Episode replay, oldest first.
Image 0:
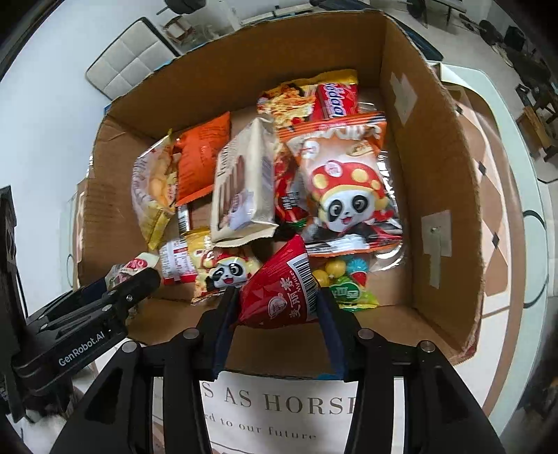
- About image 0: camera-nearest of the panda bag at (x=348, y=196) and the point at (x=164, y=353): the point at (x=164, y=353)
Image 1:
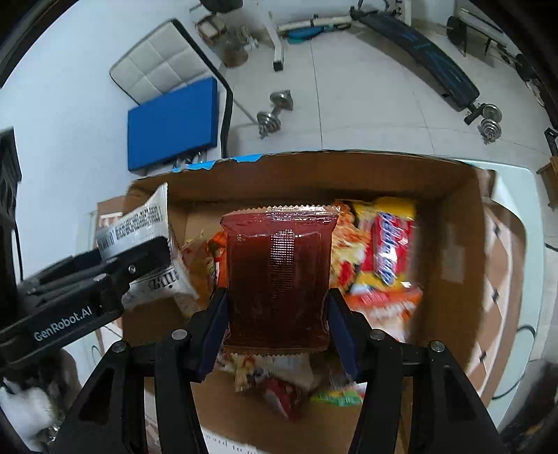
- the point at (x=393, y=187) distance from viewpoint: 16.3 cm
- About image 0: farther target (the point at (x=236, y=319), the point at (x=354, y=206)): the point at (x=354, y=206)
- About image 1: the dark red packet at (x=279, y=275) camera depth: 11.0 cm
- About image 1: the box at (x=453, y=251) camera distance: 14.2 cm
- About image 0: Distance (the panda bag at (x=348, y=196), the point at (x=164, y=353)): 12.5 cm
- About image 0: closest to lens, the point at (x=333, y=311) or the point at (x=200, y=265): the point at (x=333, y=311)
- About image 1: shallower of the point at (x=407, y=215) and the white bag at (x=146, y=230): the white bag at (x=146, y=230)
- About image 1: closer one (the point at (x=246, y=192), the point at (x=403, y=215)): the point at (x=403, y=215)
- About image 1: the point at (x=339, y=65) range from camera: 101.3 cm
